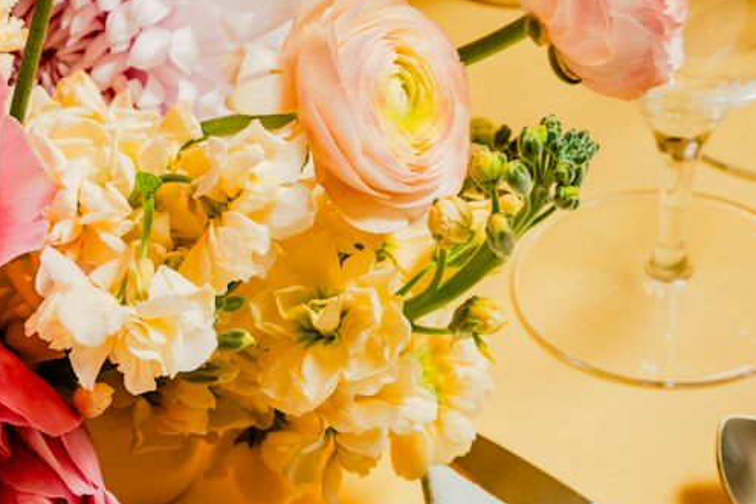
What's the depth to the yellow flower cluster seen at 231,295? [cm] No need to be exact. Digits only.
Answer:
68
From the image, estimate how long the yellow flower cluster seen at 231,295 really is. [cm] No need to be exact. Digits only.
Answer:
12
